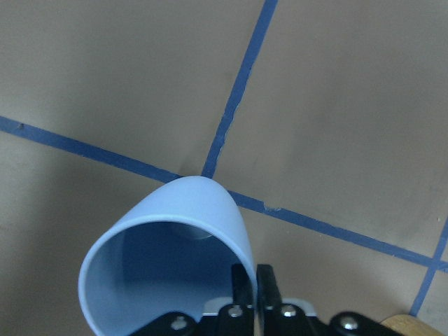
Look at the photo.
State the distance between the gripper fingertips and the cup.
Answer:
7.0 centimeters
